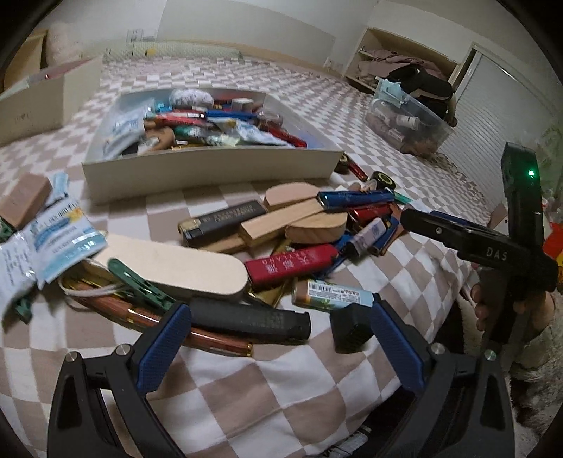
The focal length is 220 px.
Q1. Estimate the distance from the camera to the spot at pixel <305, 284>. Answer in cm. Return JSON.
A1. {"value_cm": 16.1}

Q2. Which one is less deep in the scene, the spot at pixel <438, 251> or the spot at pixel <339, 409>? Return JSON.
A2. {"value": "spot at pixel <339, 409>"}

Q3. Tell me the distance from the viewpoint to the spot at pixel <255, 215>. Answer in cm. Return JSON.
A3. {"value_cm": 18.4}

Q4. What's the distance between the spot at pixel <228, 268> and the spot at pixel <438, 251>, in cm? Return JSON.
A4. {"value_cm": 30.3}

Q5. Estimate depth: the spot at pixel <228, 268>. Answer in cm. Return JSON.
A5. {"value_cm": 14.6}

Q6. Could you estimate how far the spot at pixel <210, 292> is from the camera, in cm? Return JSON.
A6. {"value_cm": 12.9}

Q7. what depth is the spot at pixel <270, 342> at
Answer in cm. Return JSON.
A7. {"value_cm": 13.0}

